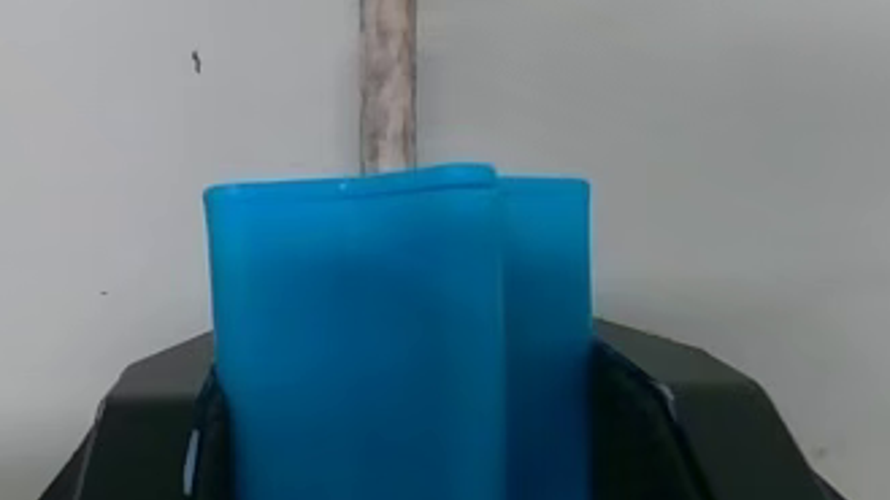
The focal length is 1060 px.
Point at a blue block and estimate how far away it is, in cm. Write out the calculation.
Location: (399, 312)
Edge pixels: (217, 363), (585, 363)
Size in the image = 585 - 217 = 368 px
True size ~ 3.0 cm
Depth = focal length * true size / size in the image = 1060 * 3.0 / 368 = 8.6 cm
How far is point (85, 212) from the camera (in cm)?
11.1
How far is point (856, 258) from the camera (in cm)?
11.4
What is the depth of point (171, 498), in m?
0.068
